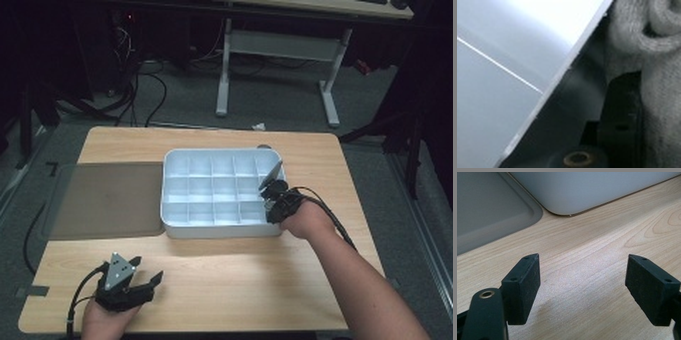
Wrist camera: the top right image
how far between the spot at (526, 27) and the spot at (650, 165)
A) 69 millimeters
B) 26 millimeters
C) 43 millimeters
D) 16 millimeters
A) 69 millimeters
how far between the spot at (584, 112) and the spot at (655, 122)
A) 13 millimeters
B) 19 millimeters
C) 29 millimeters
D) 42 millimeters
D) 42 millimeters
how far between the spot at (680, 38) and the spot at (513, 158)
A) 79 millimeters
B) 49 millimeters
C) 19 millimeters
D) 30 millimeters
B) 49 millimeters
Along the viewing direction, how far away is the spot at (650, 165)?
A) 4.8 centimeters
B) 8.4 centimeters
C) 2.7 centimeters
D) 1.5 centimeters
B) 8.4 centimeters
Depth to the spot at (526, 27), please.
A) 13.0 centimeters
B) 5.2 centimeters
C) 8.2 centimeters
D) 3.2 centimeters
A) 13.0 centimeters
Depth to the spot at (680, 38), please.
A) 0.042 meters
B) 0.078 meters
B) 0.078 meters
